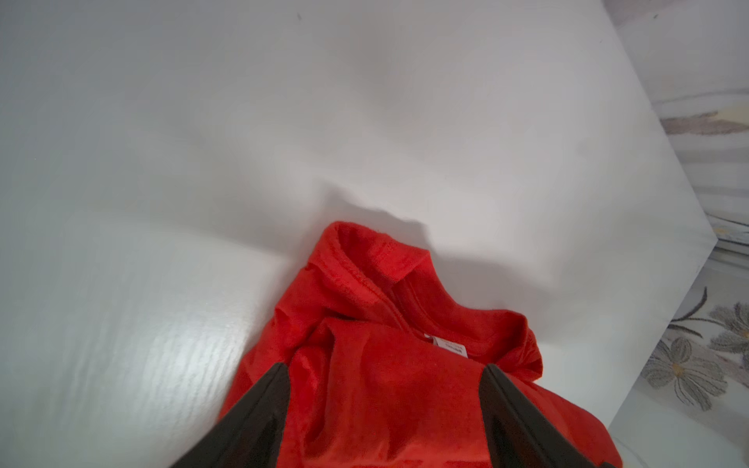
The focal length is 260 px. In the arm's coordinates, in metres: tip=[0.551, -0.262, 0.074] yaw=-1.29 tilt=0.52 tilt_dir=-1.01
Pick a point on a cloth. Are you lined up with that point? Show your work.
Cloth: at (388, 400)
Spot straight below the gripper: (339, 321)
Gap right in the image ≈ 0.011 m
Gap up in the image ≈ -0.025 m
Image right, in the arm's axes = (cos(yaw), sin(yaw)) = (cos(-1.29), sin(-1.29)) = (0.277, -0.961)
Image up, in the arm's axes = (-sin(yaw), cos(yaw)) = (0.961, 0.277)
Move = gap right × image right + gap up × image up = 0.011 × (0.277, -0.961) + (-0.025) × (0.961, 0.277) = (-0.021, -0.017) m
New position = tip + move = (0.551, -0.262) + (-0.021, -0.017) = (0.530, -0.279) m
Distance to move = √((-0.021)² + (-0.017)²) = 0.027 m
Lined up (within 0.02 m)? 0.027 ≥ 0.02, so no
